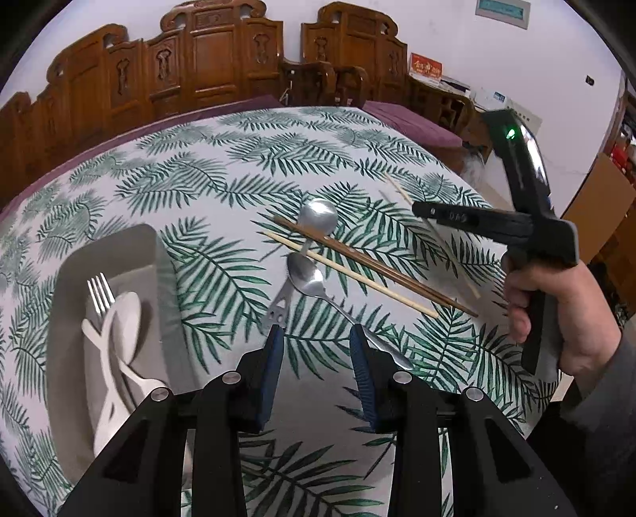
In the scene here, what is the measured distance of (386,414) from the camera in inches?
2.61

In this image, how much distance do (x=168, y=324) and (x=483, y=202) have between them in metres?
0.498

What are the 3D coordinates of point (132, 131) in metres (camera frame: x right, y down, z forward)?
(-0.852, -0.640, 0.742)

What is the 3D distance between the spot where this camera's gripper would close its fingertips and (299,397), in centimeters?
6.5

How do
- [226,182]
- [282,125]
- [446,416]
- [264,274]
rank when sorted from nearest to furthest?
[446,416]
[264,274]
[226,182]
[282,125]

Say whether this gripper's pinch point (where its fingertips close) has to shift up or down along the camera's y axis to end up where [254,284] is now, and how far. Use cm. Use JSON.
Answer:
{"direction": "up", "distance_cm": 2.2}

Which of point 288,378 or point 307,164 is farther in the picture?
point 307,164

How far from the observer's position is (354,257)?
244mm

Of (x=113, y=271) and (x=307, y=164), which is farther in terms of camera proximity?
(x=307, y=164)

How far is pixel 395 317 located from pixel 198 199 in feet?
0.892

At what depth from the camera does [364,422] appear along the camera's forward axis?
151 millimetres

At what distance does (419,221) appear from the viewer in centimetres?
29.9

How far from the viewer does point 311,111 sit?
554 mm

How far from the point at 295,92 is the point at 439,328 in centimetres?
103.1

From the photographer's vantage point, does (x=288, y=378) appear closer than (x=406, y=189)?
Yes

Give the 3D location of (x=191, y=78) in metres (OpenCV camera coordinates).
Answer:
(-0.595, -0.908, 0.771)

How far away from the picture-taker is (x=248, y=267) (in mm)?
225

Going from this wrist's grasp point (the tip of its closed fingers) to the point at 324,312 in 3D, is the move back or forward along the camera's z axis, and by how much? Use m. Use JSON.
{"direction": "forward", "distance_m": 0.075}

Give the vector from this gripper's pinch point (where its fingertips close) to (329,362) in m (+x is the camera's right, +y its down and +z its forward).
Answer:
(0.010, 0.035, 0.048)

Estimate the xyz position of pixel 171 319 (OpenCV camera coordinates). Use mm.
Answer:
(-108, 36, 156)

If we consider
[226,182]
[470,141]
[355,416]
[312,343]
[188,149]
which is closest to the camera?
[355,416]

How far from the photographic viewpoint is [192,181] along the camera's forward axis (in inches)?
12.10

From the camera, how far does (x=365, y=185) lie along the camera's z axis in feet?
1.099

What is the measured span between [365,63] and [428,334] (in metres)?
1.506

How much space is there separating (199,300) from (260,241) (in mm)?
87

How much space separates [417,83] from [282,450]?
66.67 inches

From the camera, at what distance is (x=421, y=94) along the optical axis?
42.73 inches
